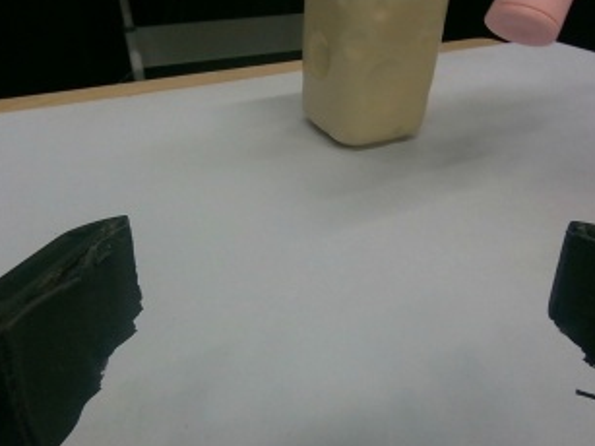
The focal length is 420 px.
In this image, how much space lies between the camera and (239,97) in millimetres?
406

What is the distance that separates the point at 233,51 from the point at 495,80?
1497 mm

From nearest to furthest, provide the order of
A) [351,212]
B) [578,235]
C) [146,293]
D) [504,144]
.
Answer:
1. [578,235]
2. [146,293]
3. [351,212]
4. [504,144]

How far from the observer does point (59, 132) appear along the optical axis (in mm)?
338

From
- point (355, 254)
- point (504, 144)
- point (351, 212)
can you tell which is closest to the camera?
point (355, 254)

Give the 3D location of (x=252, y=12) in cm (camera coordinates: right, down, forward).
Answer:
(-18.1, -85.8, 170.8)

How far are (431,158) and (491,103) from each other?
147mm

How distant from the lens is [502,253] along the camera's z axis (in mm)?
233

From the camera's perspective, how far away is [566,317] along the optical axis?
8.4cm

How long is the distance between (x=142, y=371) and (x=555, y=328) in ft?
0.594

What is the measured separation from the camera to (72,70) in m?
1.512

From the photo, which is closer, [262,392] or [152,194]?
[262,392]

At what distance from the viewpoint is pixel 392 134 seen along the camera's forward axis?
32.6 centimetres

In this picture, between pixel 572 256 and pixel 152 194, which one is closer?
pixel 572 256

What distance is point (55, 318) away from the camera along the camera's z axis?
6.3 centimetres

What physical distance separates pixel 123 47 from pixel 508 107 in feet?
4.949

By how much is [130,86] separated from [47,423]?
478 mm

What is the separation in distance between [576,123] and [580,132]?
2.3 centimetres

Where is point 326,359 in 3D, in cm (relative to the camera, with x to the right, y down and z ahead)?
(1.2, 5.7, 17.6)

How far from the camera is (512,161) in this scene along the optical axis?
1.039ft

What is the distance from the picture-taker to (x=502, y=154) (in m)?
0.326

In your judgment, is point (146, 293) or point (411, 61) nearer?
point (146, 293)

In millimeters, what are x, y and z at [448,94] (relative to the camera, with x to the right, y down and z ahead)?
(155, -132, 428)
